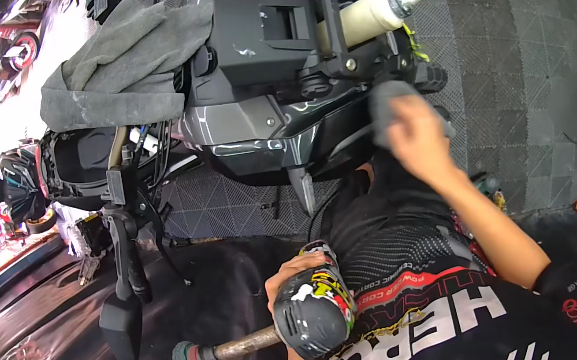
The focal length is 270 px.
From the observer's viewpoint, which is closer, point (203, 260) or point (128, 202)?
point (128, 202)

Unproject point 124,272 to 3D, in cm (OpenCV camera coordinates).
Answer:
(-23.1, 11.9, 30.8)

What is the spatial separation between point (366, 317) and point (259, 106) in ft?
1.094

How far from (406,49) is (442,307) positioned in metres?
0.539

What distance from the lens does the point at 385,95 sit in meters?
0.379

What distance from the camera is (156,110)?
37.2 centimetres

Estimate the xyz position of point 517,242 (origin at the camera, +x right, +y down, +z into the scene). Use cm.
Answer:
(29.3, 8.0, 25.3)

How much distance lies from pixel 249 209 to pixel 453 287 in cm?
141.7

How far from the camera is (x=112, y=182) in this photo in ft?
1.123

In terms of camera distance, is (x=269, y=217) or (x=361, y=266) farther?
(x=269, y=217)

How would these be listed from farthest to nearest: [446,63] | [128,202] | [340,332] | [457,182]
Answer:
[446,63] > [128,202] > [457,182] > [340,332]

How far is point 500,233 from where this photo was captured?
10.62 inches

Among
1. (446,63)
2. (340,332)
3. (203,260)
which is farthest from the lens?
(203,260)

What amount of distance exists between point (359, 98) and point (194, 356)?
1.501 ft

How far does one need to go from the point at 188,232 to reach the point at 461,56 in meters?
2.008

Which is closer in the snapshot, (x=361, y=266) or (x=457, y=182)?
(x=457, y=182)

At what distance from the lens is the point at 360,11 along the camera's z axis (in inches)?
11.66

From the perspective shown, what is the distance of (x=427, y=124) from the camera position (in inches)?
13.50

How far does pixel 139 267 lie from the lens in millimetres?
428

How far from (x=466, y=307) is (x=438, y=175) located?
18.7cm

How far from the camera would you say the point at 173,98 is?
375 millimetres

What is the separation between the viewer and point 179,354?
0.800 ft

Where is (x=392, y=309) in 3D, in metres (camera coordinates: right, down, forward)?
(0.114, 0.147, 0.266)
